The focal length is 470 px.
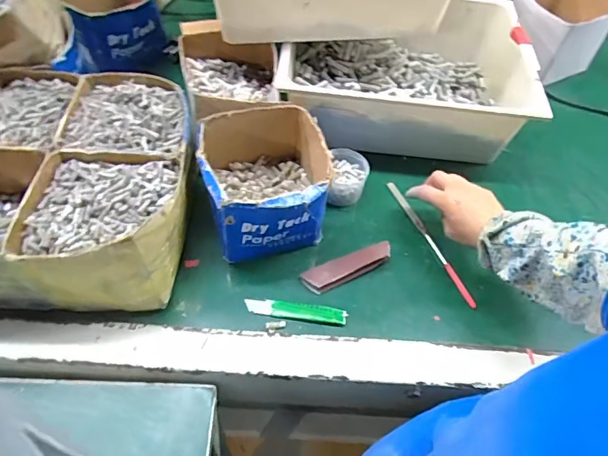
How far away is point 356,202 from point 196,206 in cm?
21.5

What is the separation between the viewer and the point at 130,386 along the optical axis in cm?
49.6

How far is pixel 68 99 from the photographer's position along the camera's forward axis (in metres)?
0.573

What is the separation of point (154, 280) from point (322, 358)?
19.7cm

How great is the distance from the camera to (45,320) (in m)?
0.514

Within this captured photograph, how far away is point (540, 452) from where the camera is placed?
0.631 feet

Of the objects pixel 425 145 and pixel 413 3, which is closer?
pixel 413 3

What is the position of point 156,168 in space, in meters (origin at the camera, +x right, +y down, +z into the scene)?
(-0.158, -0.064, 0.504)

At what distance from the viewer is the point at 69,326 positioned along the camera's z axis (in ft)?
1.677

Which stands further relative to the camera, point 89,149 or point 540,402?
point 89,149

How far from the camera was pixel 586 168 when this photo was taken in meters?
0.715

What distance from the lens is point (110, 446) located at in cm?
45.8

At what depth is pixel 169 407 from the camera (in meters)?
0.485

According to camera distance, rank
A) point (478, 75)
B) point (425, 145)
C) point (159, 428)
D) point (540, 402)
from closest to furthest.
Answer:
point (540, 402)
point (159, 428)
point (425, 145)
point (478, 75)

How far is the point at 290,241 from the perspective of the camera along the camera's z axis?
0.571 meters

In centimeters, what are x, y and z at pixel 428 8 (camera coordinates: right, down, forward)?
(16.6, -29.4, 63.0)

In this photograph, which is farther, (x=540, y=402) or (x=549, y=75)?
(x=549, y=75)

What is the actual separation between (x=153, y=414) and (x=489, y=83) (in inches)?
27.57

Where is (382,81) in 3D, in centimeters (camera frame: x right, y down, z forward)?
(11.8, -22.1, 70.8)

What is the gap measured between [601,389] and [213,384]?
0.393 metres

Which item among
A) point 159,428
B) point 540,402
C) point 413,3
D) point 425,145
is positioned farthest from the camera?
point 425,145

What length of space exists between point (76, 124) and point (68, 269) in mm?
186

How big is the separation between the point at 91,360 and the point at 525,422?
432 millimetres
